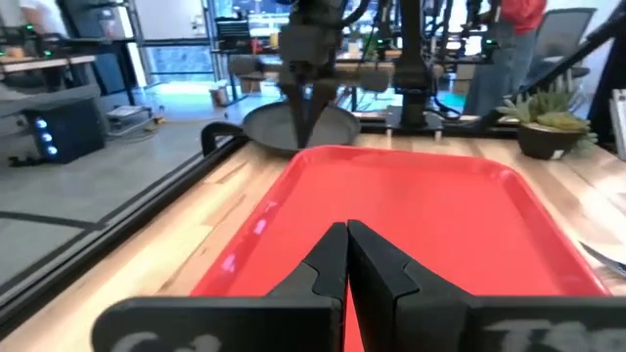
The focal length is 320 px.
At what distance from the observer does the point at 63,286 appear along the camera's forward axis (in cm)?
31.6

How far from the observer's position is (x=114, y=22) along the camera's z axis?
11.812 ft

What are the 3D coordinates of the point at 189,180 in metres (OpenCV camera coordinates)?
(-0.206, 0.001, 0.514)

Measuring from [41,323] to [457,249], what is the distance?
1.356 ft

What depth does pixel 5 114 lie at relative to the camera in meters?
2.537

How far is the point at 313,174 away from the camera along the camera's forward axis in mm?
538

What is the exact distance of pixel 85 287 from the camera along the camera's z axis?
318 mm

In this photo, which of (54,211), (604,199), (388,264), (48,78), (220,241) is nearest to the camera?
(388,264)

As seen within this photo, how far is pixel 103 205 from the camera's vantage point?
2063mm

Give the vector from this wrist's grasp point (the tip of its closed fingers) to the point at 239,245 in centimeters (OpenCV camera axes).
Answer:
(-9.3, 5.2, 23.1)

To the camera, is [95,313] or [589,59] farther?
[589,59]

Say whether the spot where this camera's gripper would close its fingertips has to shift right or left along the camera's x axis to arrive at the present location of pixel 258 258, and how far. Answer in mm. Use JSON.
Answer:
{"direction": "left", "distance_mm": 73}

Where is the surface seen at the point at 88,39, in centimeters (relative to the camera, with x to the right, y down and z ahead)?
(-236.6, -145.7, 326.0)

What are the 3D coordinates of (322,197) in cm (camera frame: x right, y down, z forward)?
(0.9, 2.6, 47.0)

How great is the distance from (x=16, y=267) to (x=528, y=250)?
2.135 m

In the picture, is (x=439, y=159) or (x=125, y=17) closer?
(x=439, y=159)

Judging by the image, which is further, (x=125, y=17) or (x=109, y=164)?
(x=125, y=17)

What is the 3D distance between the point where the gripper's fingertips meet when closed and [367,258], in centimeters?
3.3

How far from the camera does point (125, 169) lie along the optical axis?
257.8 cm

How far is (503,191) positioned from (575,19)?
10.599ft

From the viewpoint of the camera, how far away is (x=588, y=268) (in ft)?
0.960

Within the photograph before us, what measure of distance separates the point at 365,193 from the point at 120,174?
2597mm

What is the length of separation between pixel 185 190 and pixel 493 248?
434 mm

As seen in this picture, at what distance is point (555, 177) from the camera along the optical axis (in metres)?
0.506

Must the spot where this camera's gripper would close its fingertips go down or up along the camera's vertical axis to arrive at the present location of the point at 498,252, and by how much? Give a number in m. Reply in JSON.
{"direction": "down", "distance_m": 0.062}

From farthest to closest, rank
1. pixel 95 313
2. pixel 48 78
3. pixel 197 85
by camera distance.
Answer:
pixel 197 85 → pixel 48 78 → pixel 95 313

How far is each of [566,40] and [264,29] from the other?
3315 mm
